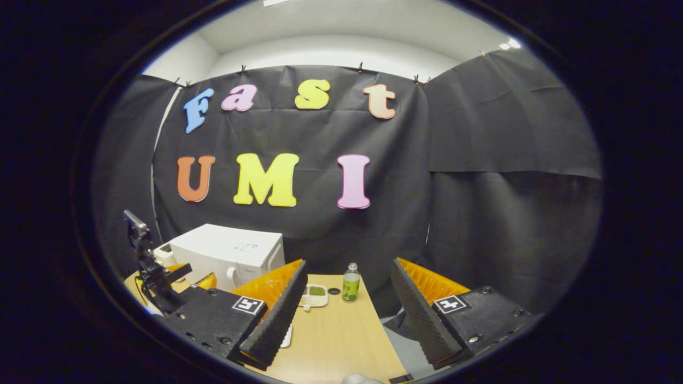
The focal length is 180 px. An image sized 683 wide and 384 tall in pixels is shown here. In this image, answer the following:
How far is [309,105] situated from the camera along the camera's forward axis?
2.743 feet

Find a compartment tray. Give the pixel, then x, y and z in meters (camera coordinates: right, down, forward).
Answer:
(314, 295), at (-0.122, 0.443, 0.562)

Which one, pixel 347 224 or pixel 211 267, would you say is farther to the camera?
pixel 347 224

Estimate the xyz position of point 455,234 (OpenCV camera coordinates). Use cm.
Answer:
(52.7, 20.7, 66.7)

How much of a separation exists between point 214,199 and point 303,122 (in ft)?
2.335

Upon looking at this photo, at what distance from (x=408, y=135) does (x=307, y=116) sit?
593 millimetres

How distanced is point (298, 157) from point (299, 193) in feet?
0.712

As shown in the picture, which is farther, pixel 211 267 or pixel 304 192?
pixel 304 192

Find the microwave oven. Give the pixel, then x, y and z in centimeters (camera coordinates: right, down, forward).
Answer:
(229, 250), at (-38.5, 20.7, 44.8)

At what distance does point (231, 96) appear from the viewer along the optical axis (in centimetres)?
69.4

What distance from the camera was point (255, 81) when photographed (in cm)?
72.3

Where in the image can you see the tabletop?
(336, 341)

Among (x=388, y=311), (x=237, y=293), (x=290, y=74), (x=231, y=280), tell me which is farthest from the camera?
(x=388, y=311)

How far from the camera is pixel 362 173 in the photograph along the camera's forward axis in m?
0.872

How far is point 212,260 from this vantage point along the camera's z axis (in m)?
0.376

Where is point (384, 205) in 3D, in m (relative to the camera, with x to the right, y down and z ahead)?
(0.213, 0.056, 0.901)

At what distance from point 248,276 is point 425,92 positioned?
143.1 cm

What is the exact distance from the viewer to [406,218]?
0.892 metres

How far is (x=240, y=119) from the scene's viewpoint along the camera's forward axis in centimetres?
74.9

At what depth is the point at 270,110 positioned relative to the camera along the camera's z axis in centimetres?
80.2
